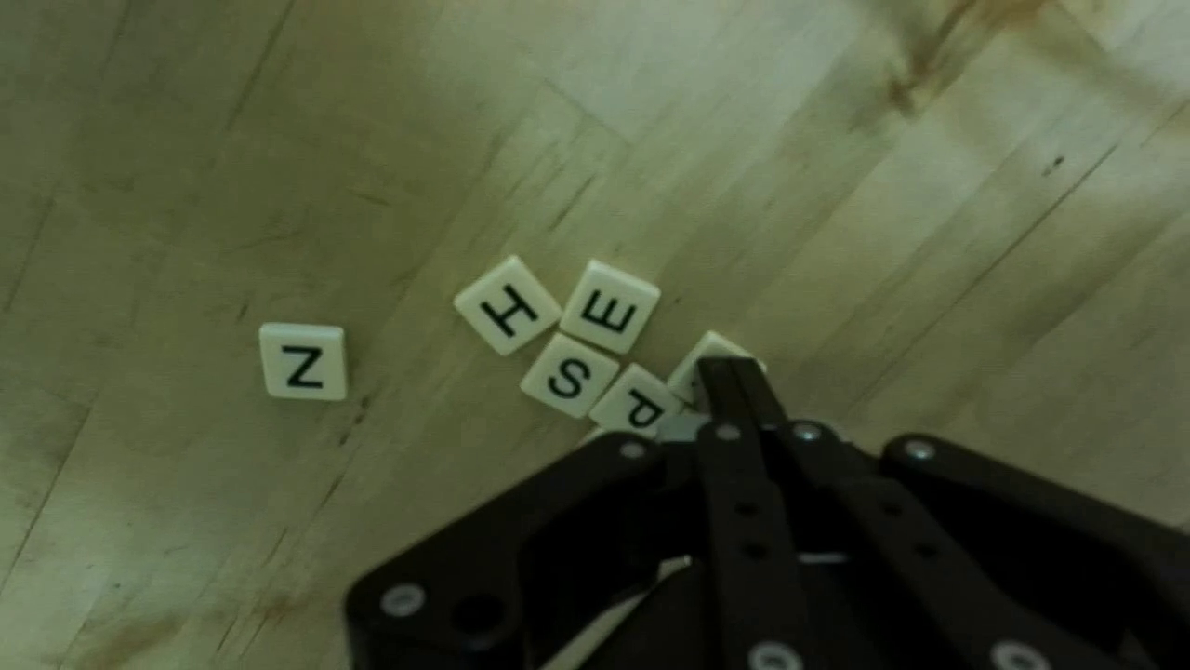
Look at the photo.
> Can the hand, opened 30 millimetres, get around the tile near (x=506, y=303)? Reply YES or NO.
YES
